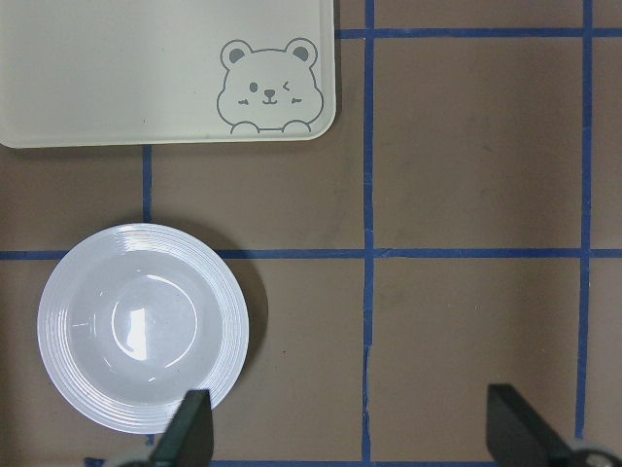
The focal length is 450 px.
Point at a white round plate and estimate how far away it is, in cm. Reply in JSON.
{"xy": [69, 321], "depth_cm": 48.2}
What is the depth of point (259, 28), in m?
0.49
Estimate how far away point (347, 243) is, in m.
0.50
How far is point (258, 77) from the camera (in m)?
0.49
